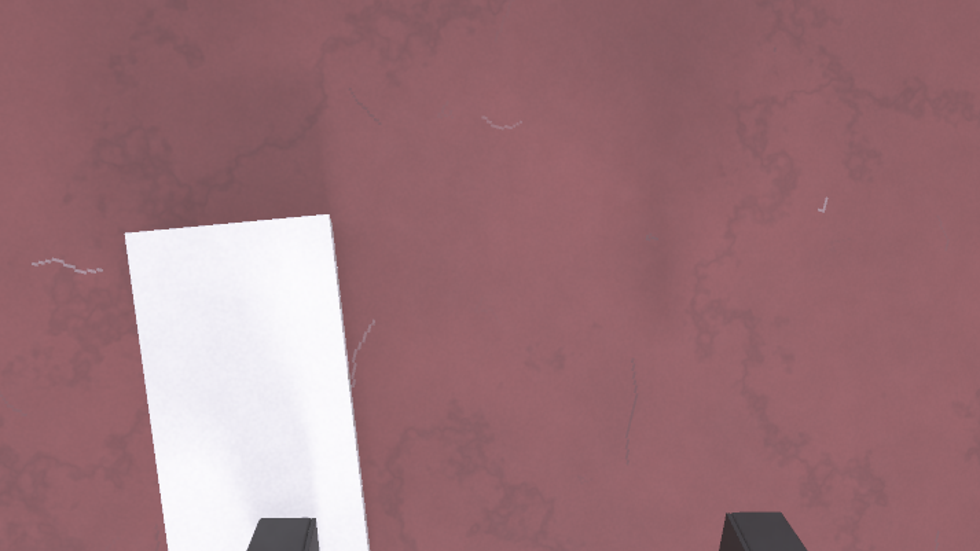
Does the end effector need a leftward or rightward shift to align with the block at (250,410)?
(1) right
(2) left
=> 2
Along the approach vector, what's the offset from the TCP to the spot at pixel (755,319)?
(1) 11 cm
(2) 20 cm
(3) 36 cm
(4) 6 cm
=> 4
From the tips of the fingers, how far forward along the approach axis is the spot at pixel (933,439)?
(1) 1 cm
(2) 3 cm
(3) 2 cm
(4) 5 cm
=> 4
With respect to the gripper, is the spot at pixel (439,180) located on the left or on the right?
(1) right
(2) left
=> 2
The gripper should point straight at the spot at pixel (755,319). How far must it move in each in-plane direction?
(1) right 6 cm, then up 2 cm
(2) left 6 cm, then up 2 cm
=> 1
how far left or right do the fingers have to go to be in line with the spot at pixel (933,439)
(1) right 11 cm
(2) left 11 cm
=> 1
